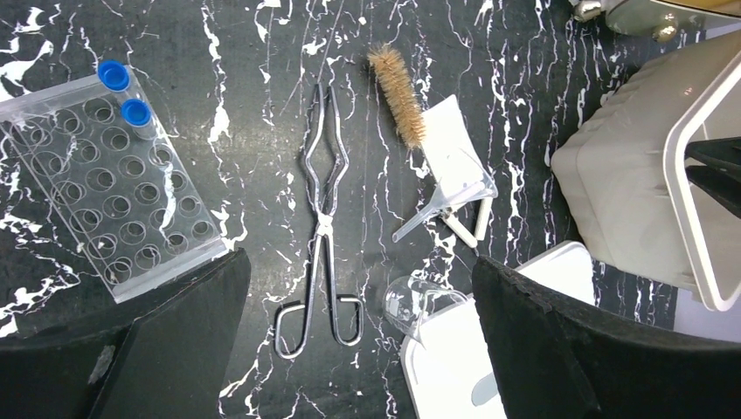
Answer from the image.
Is the horizontal gap from the white bin seen at column 657, row 229 to the right edge bigger than half the image width?
no

To spot the white bin seen at column 657, row 229 near the beginning of an edge-to-edge sweep of the photo, should the sweep begin at the left or right edge?
right

